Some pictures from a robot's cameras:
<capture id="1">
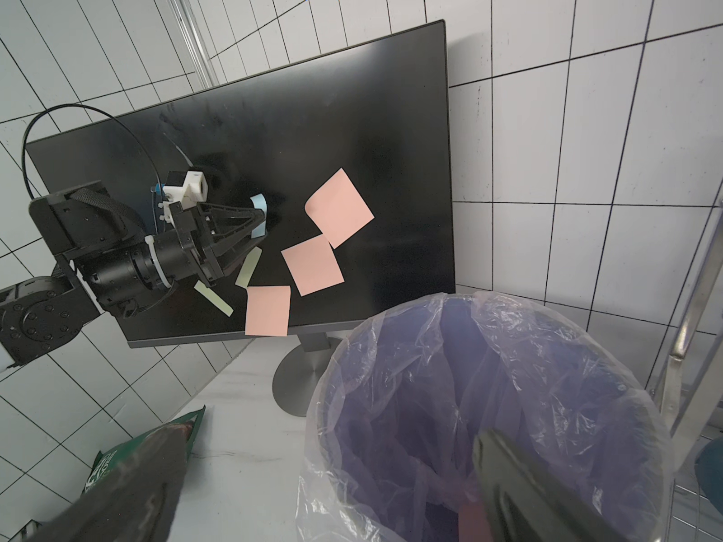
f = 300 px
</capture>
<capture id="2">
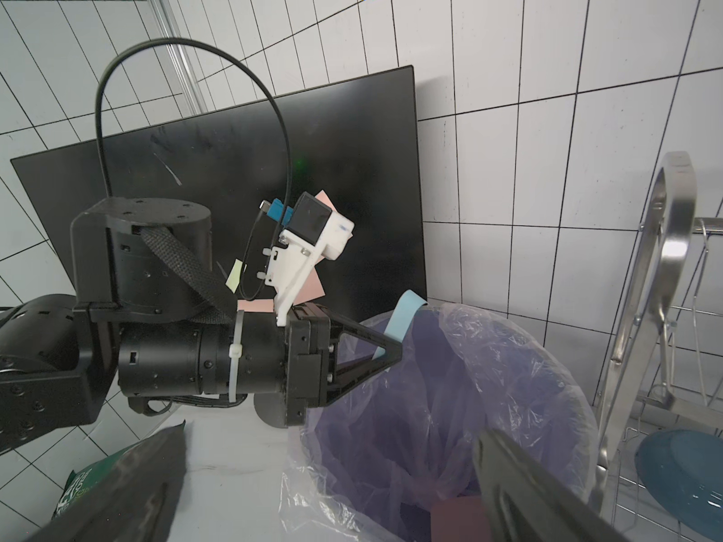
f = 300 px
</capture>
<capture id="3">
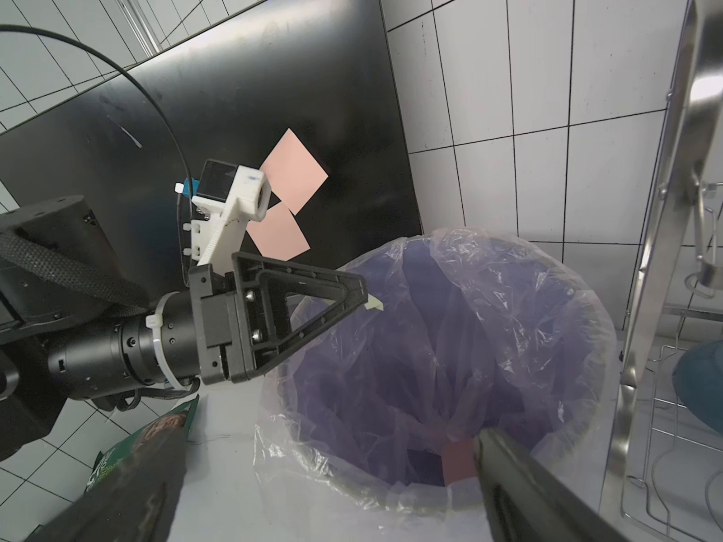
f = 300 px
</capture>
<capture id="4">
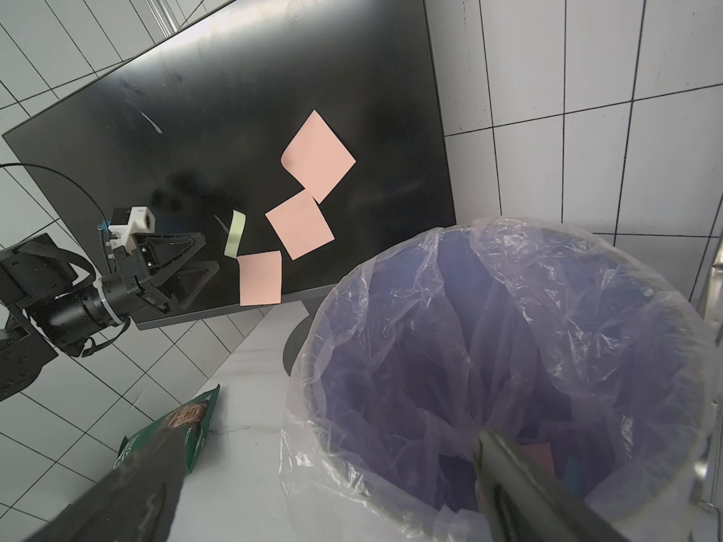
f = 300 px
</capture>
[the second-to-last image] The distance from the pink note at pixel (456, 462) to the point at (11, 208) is 80.3 centimeters.
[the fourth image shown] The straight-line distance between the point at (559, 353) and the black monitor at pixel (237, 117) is 41.8 centimeters.
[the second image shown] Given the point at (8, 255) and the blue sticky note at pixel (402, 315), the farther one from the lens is the point at (8, 255).
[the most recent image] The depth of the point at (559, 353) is 27.6 centimeters.
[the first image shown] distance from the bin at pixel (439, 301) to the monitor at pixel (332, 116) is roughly 24.6 centimeters
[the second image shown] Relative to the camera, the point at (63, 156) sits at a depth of 42.9 centimeters.
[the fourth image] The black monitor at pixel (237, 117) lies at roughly 37.0 centimeters from the camera.
